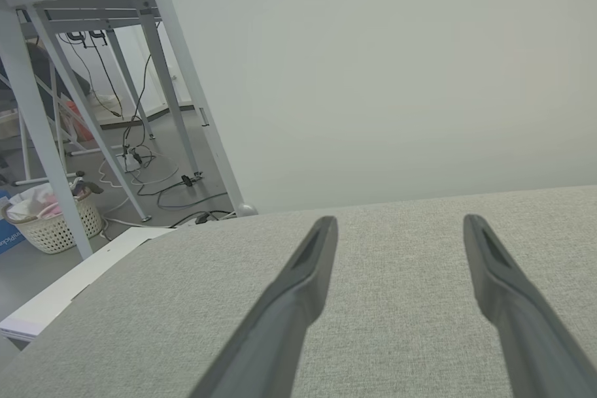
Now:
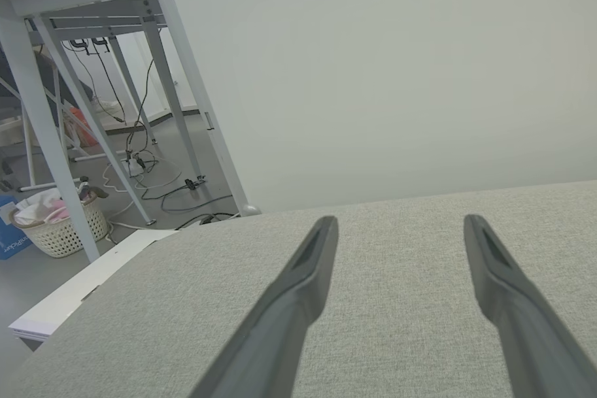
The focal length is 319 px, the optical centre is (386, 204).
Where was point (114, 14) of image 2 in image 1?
[110, 6]
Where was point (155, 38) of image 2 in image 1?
[152, 32]
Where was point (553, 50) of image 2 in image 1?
[561, 49]
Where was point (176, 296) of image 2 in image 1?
[163, 303]
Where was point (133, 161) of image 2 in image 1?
[129, 156]
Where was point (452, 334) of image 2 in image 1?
[456, 352]
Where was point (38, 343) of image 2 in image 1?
[25, 344]
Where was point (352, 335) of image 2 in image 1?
[347, 351]
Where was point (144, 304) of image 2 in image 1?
[129, 311]
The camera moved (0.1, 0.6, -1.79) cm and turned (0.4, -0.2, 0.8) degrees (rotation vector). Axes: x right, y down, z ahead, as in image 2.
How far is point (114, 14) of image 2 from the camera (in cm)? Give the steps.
In image 1: (110, 6)
Lens distortion: too large to triangulate
Depth by eye: about 104.3 cm
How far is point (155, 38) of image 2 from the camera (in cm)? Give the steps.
In image 1: (152, 32)
Lens distortion: too large to triangulate
Depth by eye: about 117.1 cm
